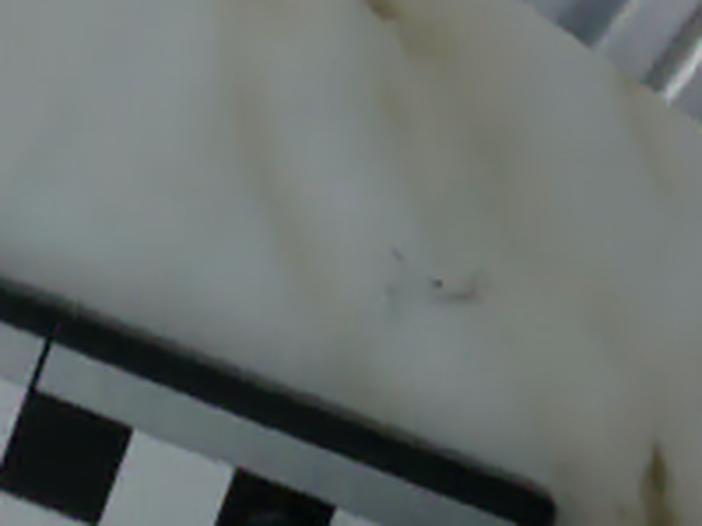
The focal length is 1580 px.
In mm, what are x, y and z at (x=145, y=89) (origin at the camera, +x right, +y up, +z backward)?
(-44, 38, -339)

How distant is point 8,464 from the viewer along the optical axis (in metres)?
0.329

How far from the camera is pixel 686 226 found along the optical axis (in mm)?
345

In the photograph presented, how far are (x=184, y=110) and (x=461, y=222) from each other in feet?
0.212

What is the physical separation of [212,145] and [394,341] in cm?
5.8

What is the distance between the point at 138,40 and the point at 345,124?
0.159 feet

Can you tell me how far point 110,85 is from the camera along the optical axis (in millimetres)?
339

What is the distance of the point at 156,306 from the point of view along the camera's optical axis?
1.122 feet

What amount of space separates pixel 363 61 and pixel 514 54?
0.106 feet

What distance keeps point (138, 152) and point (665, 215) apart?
0.114m

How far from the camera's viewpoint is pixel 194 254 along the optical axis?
34.2 cm

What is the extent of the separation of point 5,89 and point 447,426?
12.0cm

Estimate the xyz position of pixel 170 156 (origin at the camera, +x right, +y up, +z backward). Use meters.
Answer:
(-0.039, 0.023, -0.340)

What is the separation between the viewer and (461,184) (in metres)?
0.343

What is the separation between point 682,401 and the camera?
0.348 metres

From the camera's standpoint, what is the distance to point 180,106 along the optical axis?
340 mm

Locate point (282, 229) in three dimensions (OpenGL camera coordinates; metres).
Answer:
(-0.015, 0.007, -0.342)

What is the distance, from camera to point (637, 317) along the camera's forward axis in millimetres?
346
